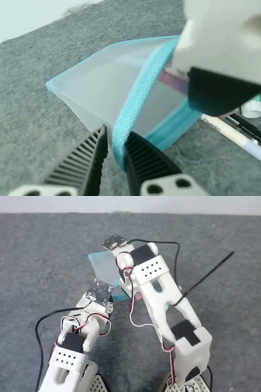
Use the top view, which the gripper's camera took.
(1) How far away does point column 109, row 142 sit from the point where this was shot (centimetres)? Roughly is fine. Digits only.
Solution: 13
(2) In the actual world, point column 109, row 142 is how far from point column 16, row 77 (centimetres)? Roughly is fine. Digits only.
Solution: 25
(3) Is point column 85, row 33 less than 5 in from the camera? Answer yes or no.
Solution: no
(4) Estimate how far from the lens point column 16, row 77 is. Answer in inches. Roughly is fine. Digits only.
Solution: 12
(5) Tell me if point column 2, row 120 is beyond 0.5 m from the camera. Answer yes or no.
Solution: no
